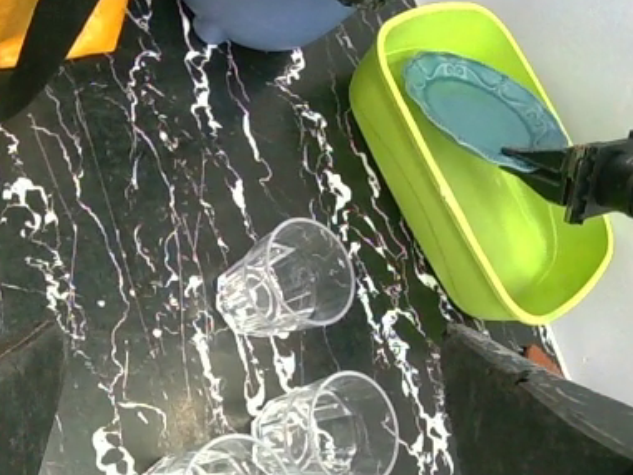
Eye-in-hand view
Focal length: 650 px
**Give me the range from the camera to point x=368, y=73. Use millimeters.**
671 mm

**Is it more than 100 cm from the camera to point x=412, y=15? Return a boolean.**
False

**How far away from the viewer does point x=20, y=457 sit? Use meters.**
0.117 m

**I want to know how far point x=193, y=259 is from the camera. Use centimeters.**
53.0 cm

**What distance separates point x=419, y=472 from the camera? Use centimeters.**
60.9 cm

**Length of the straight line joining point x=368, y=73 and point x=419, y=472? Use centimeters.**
39.3 cm

